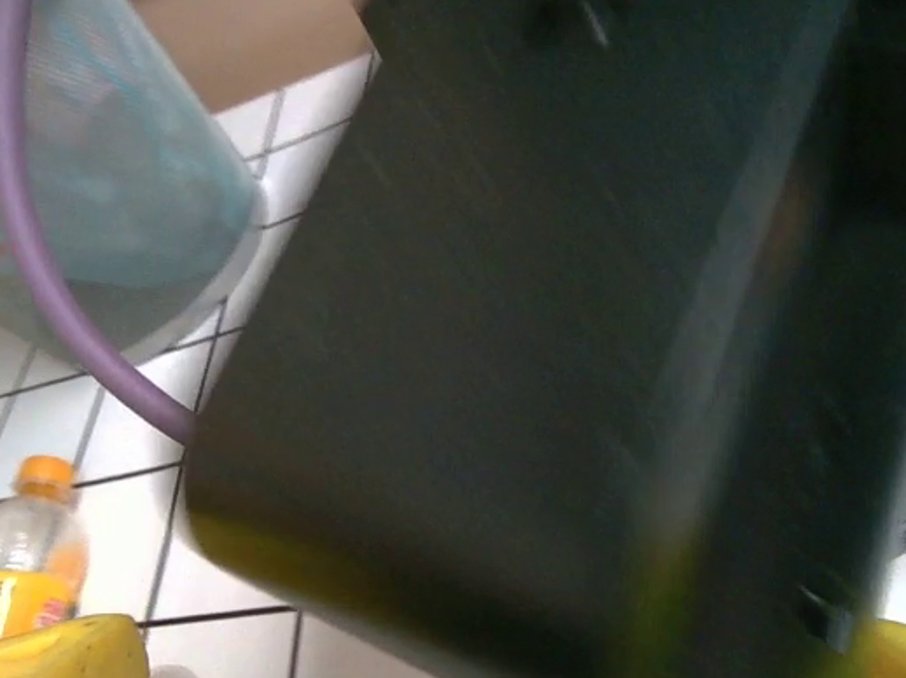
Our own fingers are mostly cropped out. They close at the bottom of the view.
Is the bottle @ (18, 567) left or right of the robot hand? left
How far into the scene is the bottle @ (18, 567), counting from the camera? 36.9 cm
